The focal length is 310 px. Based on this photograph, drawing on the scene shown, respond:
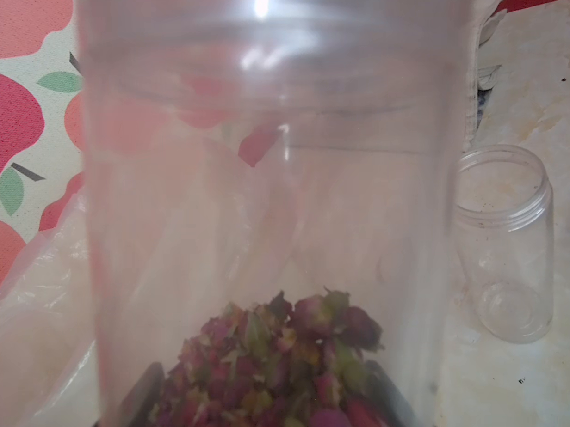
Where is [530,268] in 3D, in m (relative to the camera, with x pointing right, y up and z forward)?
(0.160, -0.033, 0.218)

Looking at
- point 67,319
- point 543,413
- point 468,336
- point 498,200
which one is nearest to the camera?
point 498,200

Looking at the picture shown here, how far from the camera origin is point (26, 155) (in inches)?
17.93

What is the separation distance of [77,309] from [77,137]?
325 mm

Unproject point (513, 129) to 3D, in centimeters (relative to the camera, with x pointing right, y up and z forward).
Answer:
(28.6, 10.0, 40.9)

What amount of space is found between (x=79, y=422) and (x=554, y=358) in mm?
337

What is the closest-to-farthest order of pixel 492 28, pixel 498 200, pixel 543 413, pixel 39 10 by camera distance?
pixel 498 200 < pixel 543 413 < pixel 39 10 < pixel 492 28

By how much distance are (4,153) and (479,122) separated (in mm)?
690

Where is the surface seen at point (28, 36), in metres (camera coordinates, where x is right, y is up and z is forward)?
(-0.392, 0.253, 0.436)

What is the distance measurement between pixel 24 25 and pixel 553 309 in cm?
72.8

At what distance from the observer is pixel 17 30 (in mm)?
427

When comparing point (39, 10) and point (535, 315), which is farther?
point (39, 10)

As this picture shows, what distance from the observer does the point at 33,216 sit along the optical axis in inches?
18.59

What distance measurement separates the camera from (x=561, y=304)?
28.9 cm

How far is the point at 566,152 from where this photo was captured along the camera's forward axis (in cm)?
36.0

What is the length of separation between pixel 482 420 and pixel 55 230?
1.374ft

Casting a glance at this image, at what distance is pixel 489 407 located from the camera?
27.5cm

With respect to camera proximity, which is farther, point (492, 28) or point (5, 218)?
point (492, 28)

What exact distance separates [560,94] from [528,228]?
1.084 ft

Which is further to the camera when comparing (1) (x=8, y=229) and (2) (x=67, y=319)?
(1) (x=8, y=229)

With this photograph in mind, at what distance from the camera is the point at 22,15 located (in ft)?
1.40

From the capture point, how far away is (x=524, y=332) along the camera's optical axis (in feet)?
0.93

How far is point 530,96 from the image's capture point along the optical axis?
0.42m
